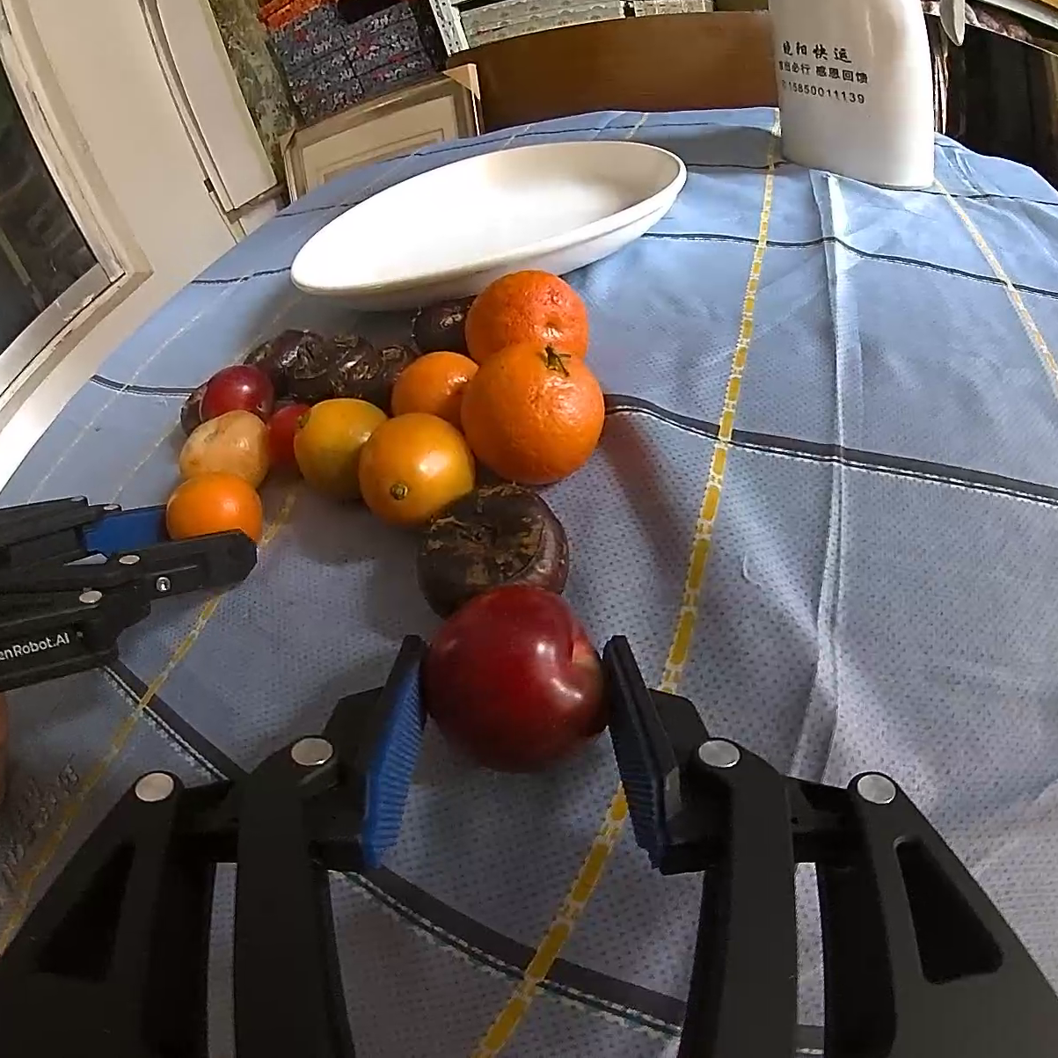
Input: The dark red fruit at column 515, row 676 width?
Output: Just about 1.4 inches.
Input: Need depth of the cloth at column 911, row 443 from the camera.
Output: About 5.8 inches.
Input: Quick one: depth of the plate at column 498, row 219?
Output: It's roughly 13.4 inches from the lens.
